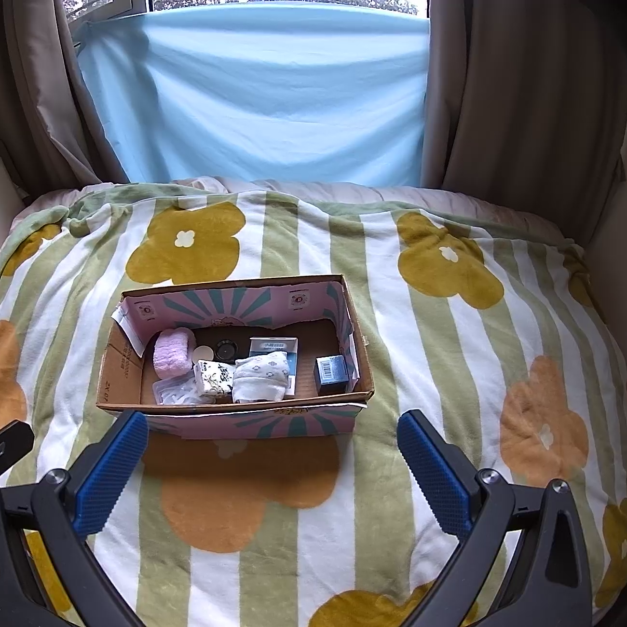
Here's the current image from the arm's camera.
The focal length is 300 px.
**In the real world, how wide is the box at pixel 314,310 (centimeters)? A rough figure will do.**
Maybe 20 cm.

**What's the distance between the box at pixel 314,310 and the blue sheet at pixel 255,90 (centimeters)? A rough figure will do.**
My estimate is 72 cm.

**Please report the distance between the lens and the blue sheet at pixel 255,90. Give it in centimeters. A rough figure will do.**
I'd say 66 cm.

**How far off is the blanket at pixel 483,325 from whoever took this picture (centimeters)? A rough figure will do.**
43 cm, roughly.

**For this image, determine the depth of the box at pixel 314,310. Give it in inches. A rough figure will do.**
It's roughly 17 in from the lens.

